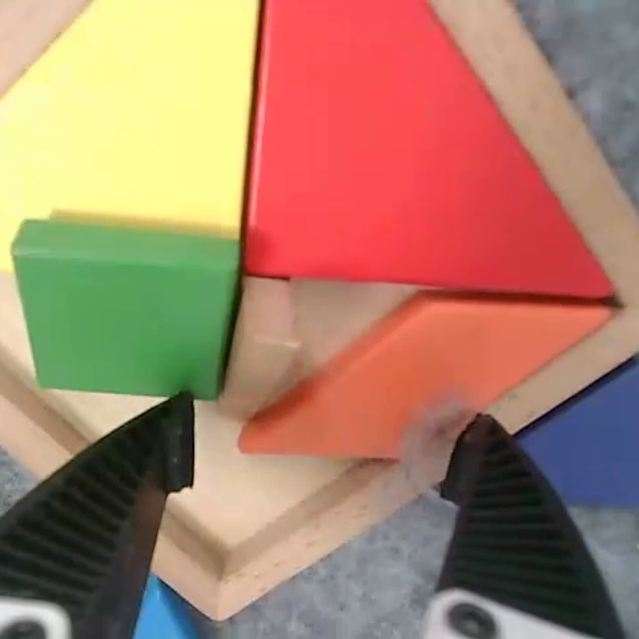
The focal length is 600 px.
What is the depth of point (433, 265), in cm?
10.8
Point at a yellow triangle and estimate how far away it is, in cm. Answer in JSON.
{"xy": [115, 147], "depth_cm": 10.1}
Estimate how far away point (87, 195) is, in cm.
10.4
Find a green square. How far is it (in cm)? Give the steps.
Pixel: (128, 306)
Opposite edges: (20, 301), (234, 316)
Size in the image = sqrt((234 - 20)^2 + (316 - 301)^2) = 215 px
Real size: about 3.6 cm
Depth = focal length * real size / size in the image = 600 * 3.6 / 215 = 10.0 cm
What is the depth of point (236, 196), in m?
0.104
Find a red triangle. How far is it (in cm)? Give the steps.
Pixel: (394, 160)
Opposite edges: (427, 285), (444, 30)
Size in the image = sqrt((444 - 427)^2 + (285 - 30)^2) = 256 px
Real size: about 4.2 cm
Depth = focal length * real size / size in the image = 600 * 4.2 / 256 = 9.8 cm
